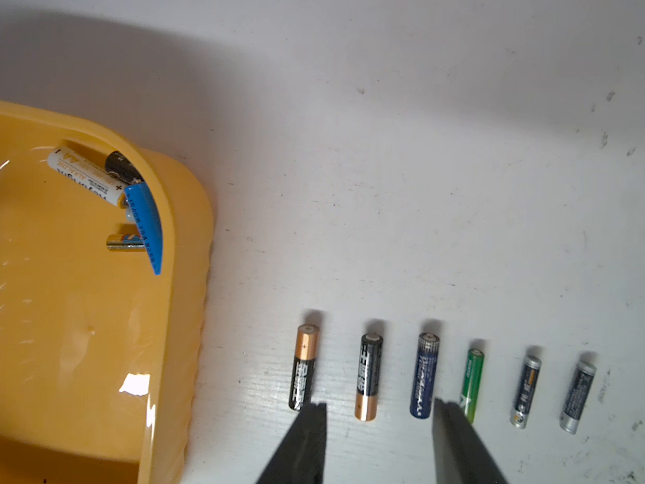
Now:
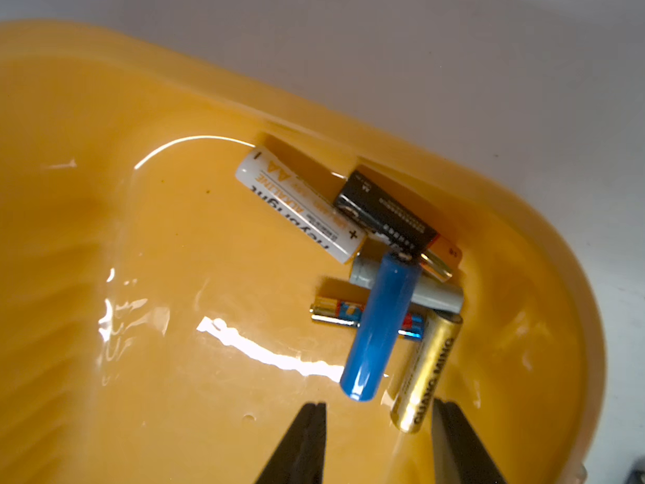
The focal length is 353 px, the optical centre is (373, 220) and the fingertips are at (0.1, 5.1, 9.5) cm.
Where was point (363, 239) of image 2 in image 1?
[125, 190]
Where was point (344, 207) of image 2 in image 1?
[111, 172]
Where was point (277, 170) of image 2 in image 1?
[70, 157]
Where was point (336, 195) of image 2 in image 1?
[105, 165]
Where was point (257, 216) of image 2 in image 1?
[70, 191]
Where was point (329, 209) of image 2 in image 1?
[103, 174]
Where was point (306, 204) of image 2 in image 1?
[88, 174]
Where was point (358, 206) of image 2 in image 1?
[116, 170]
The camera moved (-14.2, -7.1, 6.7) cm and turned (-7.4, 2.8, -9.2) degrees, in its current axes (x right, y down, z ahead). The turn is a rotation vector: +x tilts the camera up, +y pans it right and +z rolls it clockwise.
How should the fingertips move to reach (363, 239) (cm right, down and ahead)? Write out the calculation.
In image 1: (125, 190)
Lens distortion: small
With the camera's turn undone = (125, 190) rotated by (7.4, -2.8, 9.2) degrees = (103, 98)
Parallax in x = 103 - 363 = -260 px
Pixels from centre = 103 - 373 = -270 px
Depth = (focal length * move right - pixels from centre * move ahead) / parallax = (353 * (-14.2) - (-270) * 6.7) / (-260) = (-5012.6 - (-1809)) / (-260) = -3203.6 / (-260) = 12.3 cm
Right of the camera = (x - centre x) * depth / focal length = (363 - 373) * 12.3 / 353 = -0.3 cm
Down from the camera = (y - centre y) * depth / focal length = (239 - 220) * 12.3 / 353 = 0.7 cm
Offset = (right, down, depth) - fingertips = (-0.3, 0.7, 12.3) - (0.1, 5.1, 9.5) = (-0.4, -4.4, 2.8) cm
Between the fingers? no
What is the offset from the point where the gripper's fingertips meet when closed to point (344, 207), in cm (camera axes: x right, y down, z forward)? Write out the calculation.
In image 1: (111, 172)
Lens distortion: small
With the camera's turn undone = (111, 172) rotated by (7.4, -2.8, 9.2) degrees = (89, 75)
Parallax in x = 89 - 344 = -255 px
Pixels from centre = 89 - 373 = -284 px
Depth = (focal length * move right - pixels from centre * move ahead) / parallax = (353 * (-14.2) - (-284) * 6.7) / (-255) = (-5012.6 - (-1902.8)) / (-255) = -3109.8 / (-255) = 12.2 cm
Right of the camera = (x - centre x) * depth / focal length = (344 - 373) * 12.2 / 353 = -1.0 cm
Down from the camera = (y - centre y) * depth / focal length = (207 - 220) * 12.2 / 353 = -0.4 cm
Offset = (right, down, depth) - fingertips = (-1.0, -0.4, 12.2) - (0.1, 5.1, 9.5) = (-1.1, -5.5, 2.7) cm
Between the fingers? no
